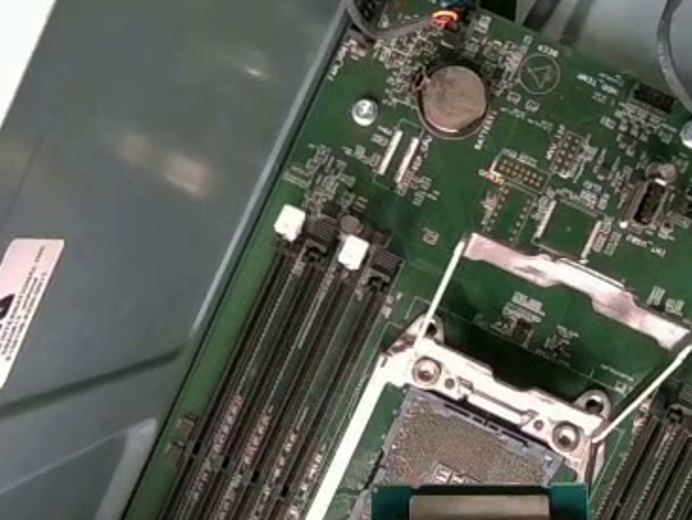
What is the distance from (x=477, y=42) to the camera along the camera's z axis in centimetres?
22.8

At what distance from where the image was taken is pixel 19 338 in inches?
5.55

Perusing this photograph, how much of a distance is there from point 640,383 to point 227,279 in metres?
0.130

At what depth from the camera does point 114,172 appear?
0.145 m

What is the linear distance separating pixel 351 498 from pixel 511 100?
0.133 meters

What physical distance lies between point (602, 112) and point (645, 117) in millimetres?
13

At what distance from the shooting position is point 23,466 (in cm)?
16.8

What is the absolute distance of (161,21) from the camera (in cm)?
13.4

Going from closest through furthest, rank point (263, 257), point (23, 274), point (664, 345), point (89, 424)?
point (23, 274) → point (89, 424) → point (664, 345) → point (263, 257)

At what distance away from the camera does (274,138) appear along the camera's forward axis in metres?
0.228

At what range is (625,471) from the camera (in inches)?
8.52

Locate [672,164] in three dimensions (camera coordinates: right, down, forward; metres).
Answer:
(0.095, -0.028, 0.208)

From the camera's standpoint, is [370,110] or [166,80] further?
[370,110]

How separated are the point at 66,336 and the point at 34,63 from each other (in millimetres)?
80

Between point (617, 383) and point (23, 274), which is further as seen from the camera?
point (617, 383)

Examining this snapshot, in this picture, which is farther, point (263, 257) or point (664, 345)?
point (263, 257)

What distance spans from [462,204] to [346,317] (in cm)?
5.0

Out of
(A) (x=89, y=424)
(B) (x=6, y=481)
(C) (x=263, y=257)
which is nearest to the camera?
(B) (x=6, y=481)

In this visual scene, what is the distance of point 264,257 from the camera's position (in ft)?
0.777

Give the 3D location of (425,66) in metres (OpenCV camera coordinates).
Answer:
(0.025, -0.060, 0.230)

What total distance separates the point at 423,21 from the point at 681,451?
150 mm

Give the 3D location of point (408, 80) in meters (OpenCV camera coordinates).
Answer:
(0.020, -0.056, 0.231)

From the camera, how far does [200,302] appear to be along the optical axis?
23.0 centimetres
